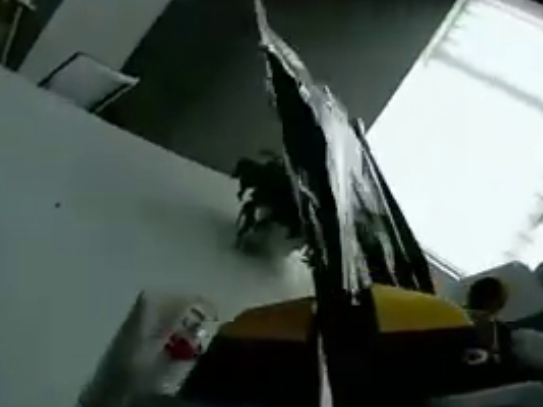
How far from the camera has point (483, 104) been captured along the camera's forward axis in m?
2.431

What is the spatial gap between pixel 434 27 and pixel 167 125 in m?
2.234

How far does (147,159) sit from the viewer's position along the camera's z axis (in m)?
1.295

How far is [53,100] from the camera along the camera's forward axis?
1.097 meters

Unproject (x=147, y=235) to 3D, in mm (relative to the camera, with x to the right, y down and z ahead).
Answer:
(-247, 71, 838)

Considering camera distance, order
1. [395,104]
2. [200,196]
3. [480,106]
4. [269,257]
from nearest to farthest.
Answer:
[269,257] < [200,196] < [480,106] < [395,104]

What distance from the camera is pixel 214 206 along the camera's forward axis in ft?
4.405

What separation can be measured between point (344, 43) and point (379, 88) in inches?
18.11

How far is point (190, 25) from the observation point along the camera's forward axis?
3586mm

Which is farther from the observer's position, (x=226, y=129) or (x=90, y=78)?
(x=226, y=129)

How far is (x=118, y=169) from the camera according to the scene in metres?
1.045

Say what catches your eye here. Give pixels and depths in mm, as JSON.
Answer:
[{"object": "tubes", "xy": [157, 342], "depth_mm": 339}]

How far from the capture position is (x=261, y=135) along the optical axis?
3050 millimetres

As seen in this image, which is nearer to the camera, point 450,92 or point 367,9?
point 450,92

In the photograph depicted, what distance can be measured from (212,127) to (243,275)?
2.410 meters

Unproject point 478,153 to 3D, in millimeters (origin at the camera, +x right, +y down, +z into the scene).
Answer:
(1267, -265, 2410)

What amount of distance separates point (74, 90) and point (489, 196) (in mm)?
2247

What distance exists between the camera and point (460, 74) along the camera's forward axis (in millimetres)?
2526
